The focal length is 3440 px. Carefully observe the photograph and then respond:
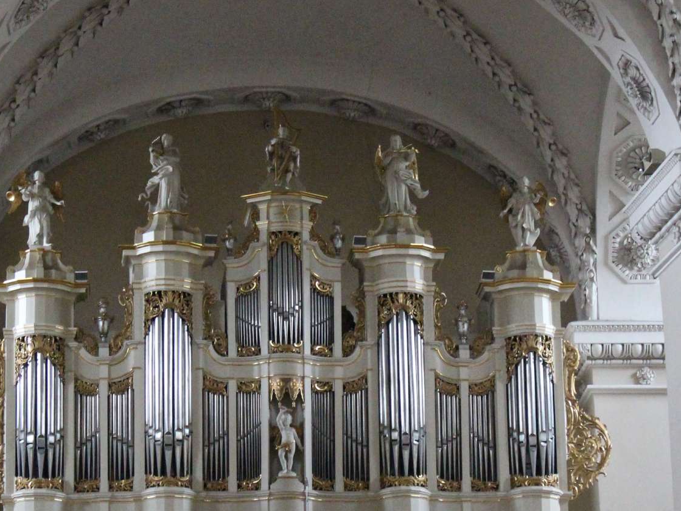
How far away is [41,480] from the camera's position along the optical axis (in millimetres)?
27595

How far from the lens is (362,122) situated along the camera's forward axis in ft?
109

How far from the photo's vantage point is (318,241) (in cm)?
2924

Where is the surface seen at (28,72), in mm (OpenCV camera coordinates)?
(-2725, -1598, 30079)

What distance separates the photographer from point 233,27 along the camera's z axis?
3181 cm

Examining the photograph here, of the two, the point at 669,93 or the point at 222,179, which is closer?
the point at 669,93

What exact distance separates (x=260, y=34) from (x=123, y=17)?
174 centimetres

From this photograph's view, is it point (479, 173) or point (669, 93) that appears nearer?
point (669, 93)

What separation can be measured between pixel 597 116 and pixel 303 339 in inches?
151

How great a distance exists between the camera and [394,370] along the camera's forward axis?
2848 centimetres

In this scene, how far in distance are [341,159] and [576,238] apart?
2.77 meters

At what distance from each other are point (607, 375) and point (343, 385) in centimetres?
270

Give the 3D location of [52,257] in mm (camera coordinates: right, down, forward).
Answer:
(-2426, 21, 29019)

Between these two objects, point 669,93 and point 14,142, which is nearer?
point 669,93

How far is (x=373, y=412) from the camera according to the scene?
28.4 meters

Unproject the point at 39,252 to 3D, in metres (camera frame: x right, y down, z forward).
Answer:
(-2.53, -0.03, 28.97)

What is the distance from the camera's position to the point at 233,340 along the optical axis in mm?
28791

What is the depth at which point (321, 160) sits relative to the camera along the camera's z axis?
108ft

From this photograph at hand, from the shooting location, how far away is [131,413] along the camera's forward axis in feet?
92.3

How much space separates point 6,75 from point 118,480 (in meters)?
4.09

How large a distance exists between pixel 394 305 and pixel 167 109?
4.83m
